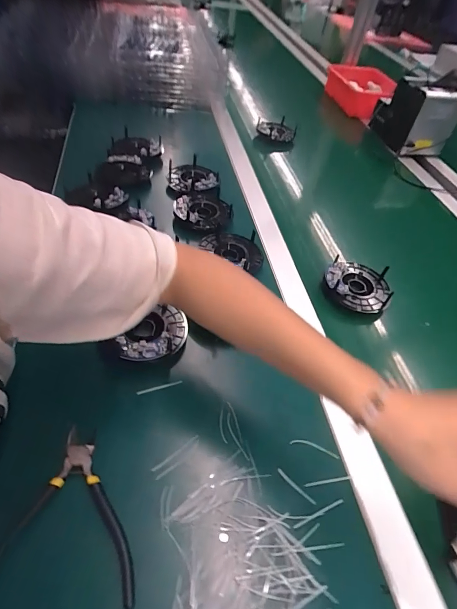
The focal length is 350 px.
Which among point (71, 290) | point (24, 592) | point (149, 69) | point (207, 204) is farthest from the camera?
point (149, 69)

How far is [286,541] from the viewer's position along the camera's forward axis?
30.9 cm

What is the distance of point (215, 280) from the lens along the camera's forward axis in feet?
0.961

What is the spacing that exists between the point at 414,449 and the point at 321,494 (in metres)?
0.168

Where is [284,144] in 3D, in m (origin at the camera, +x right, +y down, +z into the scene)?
(0.135, -0.389, 0.849)

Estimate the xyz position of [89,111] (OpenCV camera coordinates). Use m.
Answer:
(-0.323, -0.449, 0.814)

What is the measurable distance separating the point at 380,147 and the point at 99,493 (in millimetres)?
1229

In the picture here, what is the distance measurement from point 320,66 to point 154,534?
151.7 cm

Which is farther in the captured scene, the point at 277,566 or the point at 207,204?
the point at 207,204

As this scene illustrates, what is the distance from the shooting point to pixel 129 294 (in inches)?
10.69

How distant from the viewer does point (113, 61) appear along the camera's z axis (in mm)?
862

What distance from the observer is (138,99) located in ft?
2.998

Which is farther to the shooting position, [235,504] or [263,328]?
[235,504]

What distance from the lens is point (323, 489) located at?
343 mm

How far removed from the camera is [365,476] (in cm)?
36.9

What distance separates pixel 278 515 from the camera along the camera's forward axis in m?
0.321

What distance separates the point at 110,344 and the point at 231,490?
0.648ft

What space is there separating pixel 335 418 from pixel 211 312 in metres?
0.199

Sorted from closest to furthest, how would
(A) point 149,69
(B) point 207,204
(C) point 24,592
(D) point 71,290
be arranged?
(D) point 71,290
(C) point 24,592
(B) point 207,204
(A) point 149,69

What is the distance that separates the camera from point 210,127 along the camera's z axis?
2.934 ft

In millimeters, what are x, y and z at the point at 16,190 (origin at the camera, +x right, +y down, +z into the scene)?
(-137, -74, 226)

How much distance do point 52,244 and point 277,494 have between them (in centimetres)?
29.4

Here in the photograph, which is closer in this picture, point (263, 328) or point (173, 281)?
point (263, 328)
